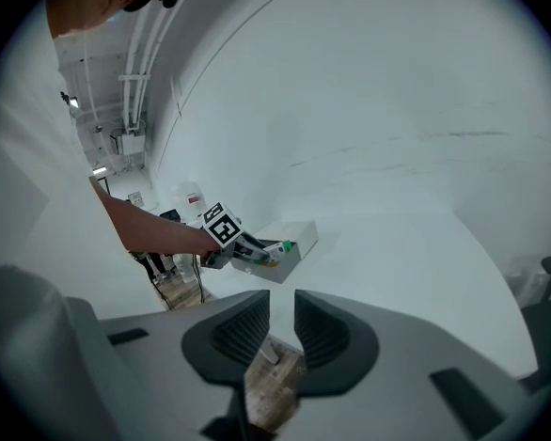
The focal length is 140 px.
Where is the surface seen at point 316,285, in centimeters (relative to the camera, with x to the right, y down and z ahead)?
(9.4, 15.1, 30.6)

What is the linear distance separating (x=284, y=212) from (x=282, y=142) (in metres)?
0.404

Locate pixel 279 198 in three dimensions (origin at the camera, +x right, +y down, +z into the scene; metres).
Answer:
(0.025, -0.130, 0.844)

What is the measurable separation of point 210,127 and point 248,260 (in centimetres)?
110.6

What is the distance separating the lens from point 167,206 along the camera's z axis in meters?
2.603

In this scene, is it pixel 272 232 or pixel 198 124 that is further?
pixel 198 124

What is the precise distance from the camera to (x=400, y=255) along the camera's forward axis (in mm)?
284

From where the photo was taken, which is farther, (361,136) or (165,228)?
(361,136)

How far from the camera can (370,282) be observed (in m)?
0.254

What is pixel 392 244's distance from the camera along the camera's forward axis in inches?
13.07

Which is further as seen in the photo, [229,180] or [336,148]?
[229,180]

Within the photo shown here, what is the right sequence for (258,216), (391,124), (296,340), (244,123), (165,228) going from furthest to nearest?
(258,216)
(244,123)
(391,124)
(165,228)
(296,340)

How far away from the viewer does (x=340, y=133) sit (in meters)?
0.511

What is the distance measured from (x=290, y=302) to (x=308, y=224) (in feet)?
0.904

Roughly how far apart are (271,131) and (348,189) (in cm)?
50.4

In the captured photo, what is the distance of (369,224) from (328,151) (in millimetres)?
358

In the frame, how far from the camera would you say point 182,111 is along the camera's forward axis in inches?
43.11

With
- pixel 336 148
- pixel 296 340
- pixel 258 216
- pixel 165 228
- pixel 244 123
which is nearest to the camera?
pixel 296 340

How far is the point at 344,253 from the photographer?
15.07 inches

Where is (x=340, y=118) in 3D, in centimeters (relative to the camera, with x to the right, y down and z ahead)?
(26.7, -42.7, 48.2)

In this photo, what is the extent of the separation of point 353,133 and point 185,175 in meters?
1.734

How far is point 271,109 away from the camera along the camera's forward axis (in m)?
0.643

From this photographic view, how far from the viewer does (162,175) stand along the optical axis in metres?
2.186
